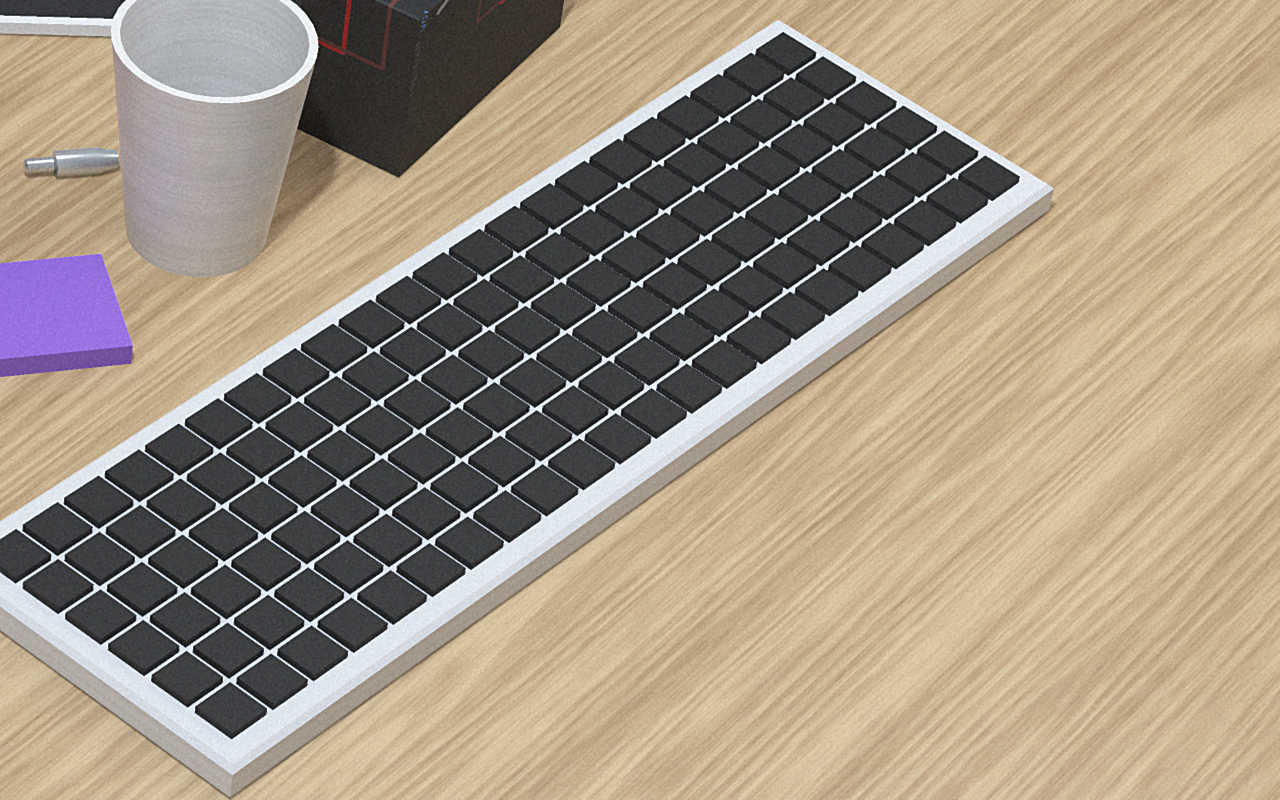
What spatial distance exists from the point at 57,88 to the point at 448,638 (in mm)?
306

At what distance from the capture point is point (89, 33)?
6.452ft

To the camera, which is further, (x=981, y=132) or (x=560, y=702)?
(x=981, y=132)

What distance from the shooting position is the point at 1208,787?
69.00 inches

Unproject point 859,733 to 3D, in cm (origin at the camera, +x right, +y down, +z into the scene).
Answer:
(7.1, 10.8, 175.0)

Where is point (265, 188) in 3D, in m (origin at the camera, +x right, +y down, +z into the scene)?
(-0.129, -0.073, 1.858)

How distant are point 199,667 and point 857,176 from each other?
0.356 m

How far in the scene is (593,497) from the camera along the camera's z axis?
1.798 m

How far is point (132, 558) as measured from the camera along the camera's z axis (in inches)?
68.62

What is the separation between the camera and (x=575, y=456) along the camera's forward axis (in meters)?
1.807

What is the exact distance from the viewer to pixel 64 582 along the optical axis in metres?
1.731

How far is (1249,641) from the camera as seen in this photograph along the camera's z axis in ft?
5.929

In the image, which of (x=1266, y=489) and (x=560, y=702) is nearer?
(x=560, y=702)

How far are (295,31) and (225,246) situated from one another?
0.257ft

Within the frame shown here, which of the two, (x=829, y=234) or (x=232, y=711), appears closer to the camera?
(x=232, y=711)

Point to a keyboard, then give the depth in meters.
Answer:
(495, 402), 1.822 meters

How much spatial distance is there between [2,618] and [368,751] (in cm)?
12.5

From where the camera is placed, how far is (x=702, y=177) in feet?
6.322

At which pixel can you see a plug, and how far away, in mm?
(74, 162), 1902 mm
